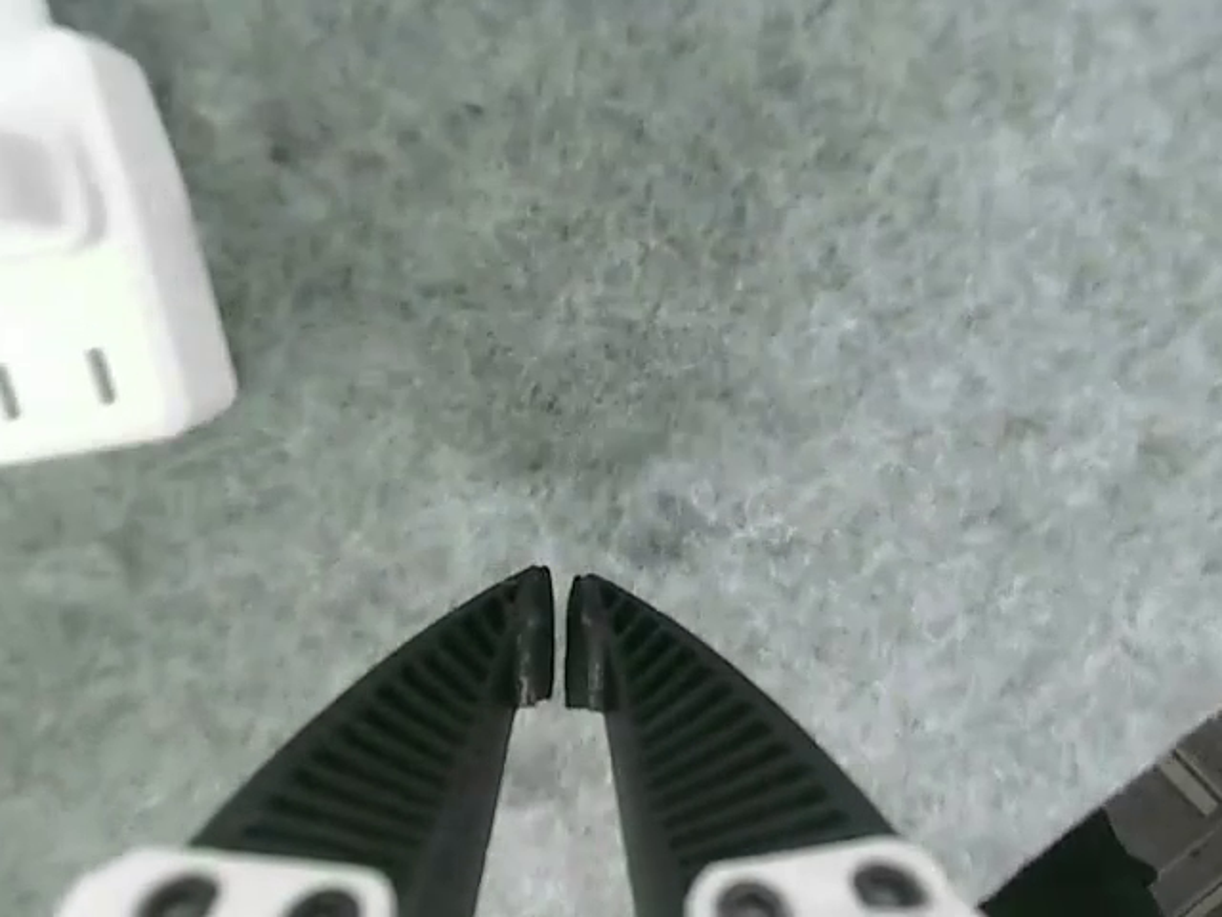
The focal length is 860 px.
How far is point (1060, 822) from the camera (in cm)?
18.6
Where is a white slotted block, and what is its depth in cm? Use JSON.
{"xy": [86, 285], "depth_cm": 12.2}
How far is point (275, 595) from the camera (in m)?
0.157
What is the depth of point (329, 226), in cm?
13.9
